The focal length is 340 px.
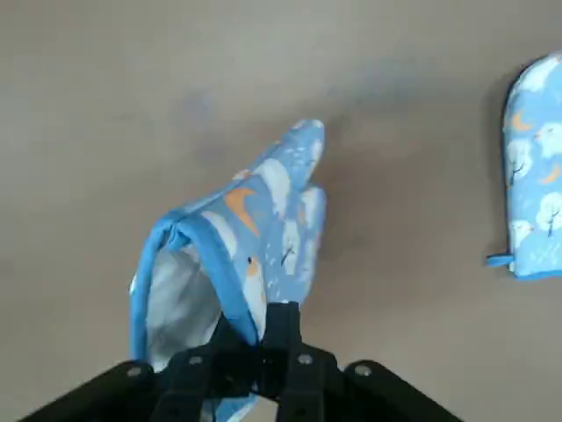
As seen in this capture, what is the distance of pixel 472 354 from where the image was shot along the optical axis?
0.496 meters

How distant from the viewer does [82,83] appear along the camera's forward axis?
0.376 meters

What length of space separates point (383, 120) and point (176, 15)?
0.807 feet

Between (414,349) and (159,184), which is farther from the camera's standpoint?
(414,349)

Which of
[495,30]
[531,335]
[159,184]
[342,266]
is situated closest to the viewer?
[495,30]

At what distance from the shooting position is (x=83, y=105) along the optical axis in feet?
1.263

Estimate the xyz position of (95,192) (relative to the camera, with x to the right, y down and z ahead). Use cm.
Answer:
(-23.7, -2.7, 42.4)

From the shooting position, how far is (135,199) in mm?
425

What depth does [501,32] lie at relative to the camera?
0.343m

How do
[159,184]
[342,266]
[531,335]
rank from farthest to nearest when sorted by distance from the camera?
[531,335] > [342,266] > [159,184]

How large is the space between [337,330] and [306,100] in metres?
0.318

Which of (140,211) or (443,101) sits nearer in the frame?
(443,101)

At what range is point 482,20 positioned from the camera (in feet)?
1.114

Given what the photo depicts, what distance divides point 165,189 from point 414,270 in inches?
13.27

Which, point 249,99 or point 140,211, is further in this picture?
point 140,211

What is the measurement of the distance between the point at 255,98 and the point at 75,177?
245mm

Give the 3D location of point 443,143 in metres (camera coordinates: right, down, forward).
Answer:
(0.182, -0.081, 0.386)

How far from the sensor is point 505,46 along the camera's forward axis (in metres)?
0.347

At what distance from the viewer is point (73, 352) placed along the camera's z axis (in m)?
0.526

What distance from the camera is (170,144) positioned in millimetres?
398

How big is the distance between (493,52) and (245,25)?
0.258 m

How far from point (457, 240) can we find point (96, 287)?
0.494 metres

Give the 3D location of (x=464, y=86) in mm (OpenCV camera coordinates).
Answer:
(195, -138, 362)
